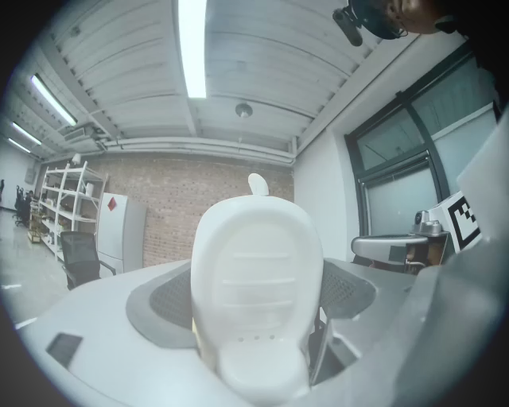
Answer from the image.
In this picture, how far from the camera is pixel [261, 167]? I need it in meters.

2.18 metres

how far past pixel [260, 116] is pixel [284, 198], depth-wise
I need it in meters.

0.64 metres

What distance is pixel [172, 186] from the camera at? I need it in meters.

1.74 metres

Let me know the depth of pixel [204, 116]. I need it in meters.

1.50 metres

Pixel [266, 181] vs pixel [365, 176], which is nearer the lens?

pixel [365, 176]

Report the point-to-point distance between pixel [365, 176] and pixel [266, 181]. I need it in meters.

1.53 metres

